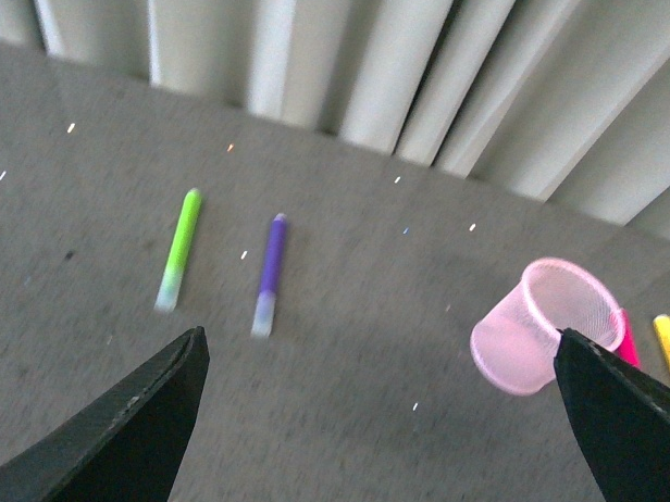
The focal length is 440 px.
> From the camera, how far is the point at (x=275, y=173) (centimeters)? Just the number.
50.7
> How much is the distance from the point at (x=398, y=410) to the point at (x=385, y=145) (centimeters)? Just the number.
36.2
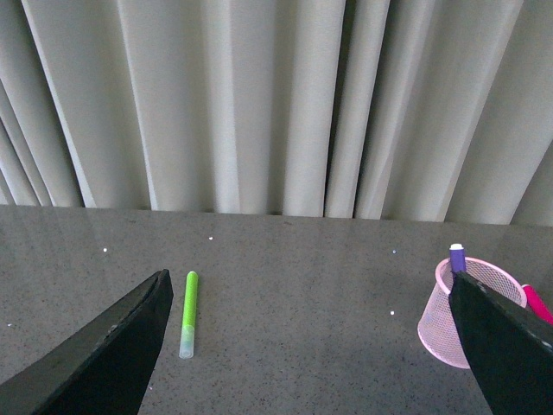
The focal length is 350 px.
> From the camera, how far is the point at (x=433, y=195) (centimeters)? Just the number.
65.0
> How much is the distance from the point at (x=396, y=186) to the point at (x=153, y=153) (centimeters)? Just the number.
45.4
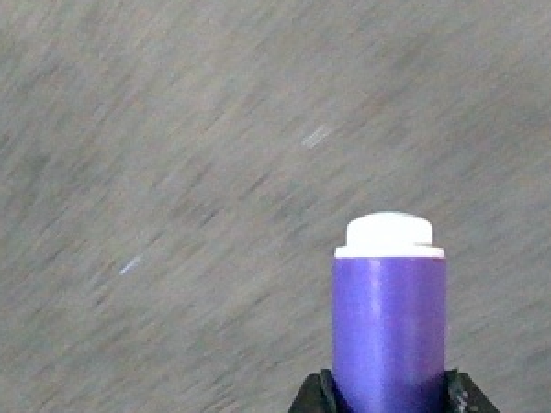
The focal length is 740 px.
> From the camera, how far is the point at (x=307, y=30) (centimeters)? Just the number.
24.7
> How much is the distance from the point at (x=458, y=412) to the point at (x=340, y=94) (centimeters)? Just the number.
16.6
